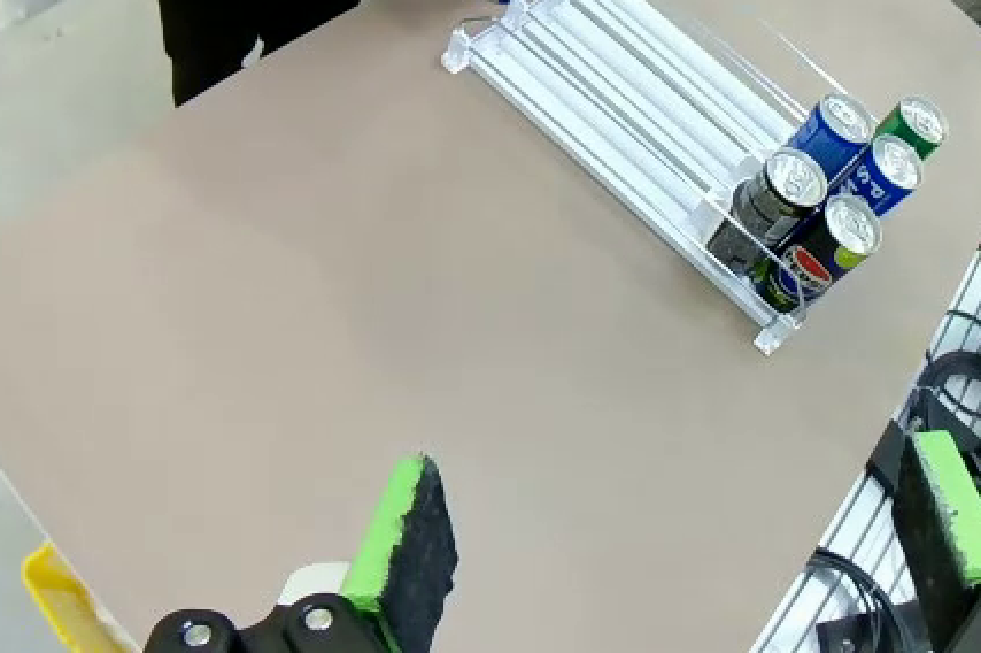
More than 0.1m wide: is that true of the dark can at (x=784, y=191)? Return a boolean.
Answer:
false
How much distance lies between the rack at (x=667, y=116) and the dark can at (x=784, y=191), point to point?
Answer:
approximately 0.194m
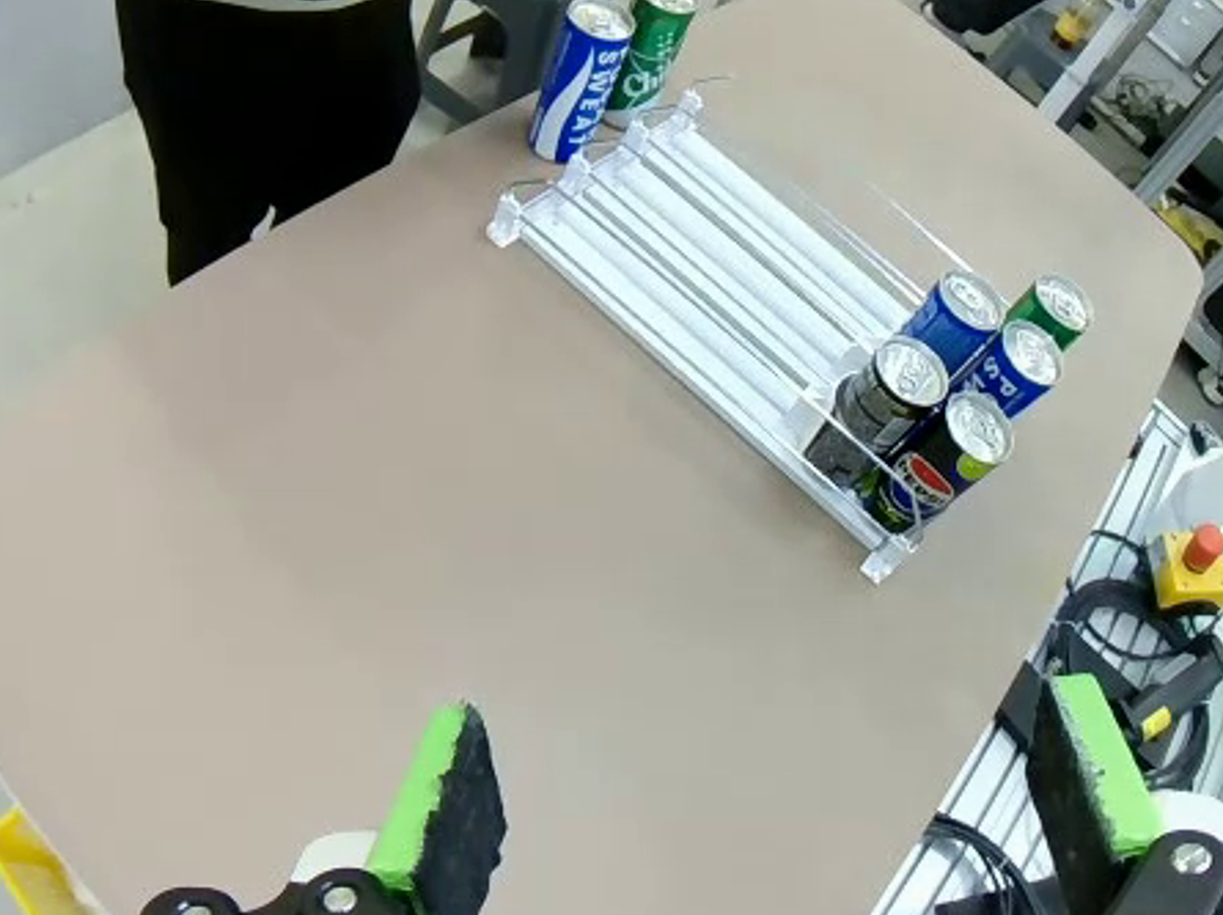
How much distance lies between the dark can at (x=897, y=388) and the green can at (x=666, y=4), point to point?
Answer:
approximately 0.364m
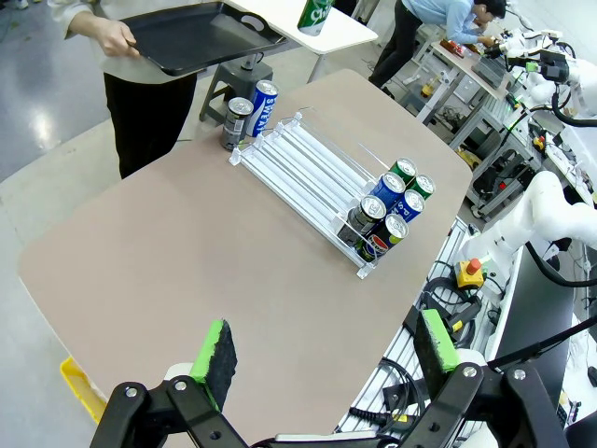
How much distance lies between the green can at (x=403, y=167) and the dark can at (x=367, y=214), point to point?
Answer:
approximately 0.164m
